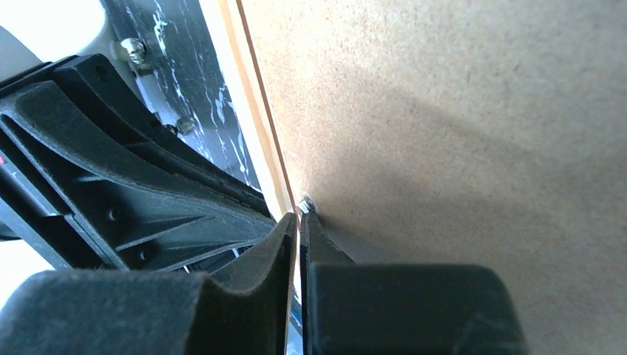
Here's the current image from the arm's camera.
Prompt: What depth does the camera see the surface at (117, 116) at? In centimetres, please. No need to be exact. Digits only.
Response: 15

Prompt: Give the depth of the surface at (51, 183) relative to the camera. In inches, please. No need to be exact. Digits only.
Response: 5

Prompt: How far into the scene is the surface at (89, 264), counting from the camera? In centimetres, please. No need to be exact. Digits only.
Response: 16

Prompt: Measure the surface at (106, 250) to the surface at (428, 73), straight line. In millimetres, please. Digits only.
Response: 163

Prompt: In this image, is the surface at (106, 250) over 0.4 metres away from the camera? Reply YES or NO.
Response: NO

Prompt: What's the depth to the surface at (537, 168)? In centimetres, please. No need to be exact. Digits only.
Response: 6

